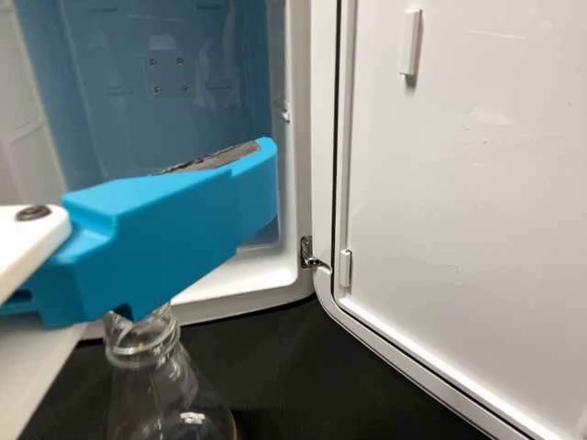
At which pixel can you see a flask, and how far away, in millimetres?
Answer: (150, 366), 222 mm
